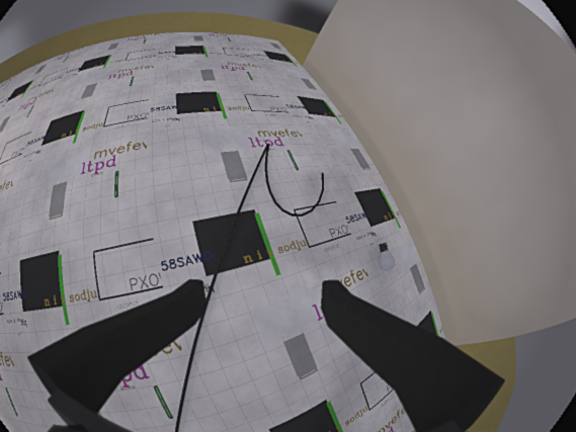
Measured point to point, the bulb at pixel (386, 257) and the surface at (383, 62) are 525 millimeters apart.
Seen from the camera, the surface at (200, 123) lies further off than the surface at (61, 276) by about 156 millimeters.
Measured point to point, the surface at (61, 276) and the surface at (364, 33) are 841 millimeters apart.
Of the surface at (172, 194) and the surface at (508, 199), the one in front from the camera's view is the surface at (172, 194).
The camera sees the bulb at pixel (386, 257) at a depth of 280 millimeters.
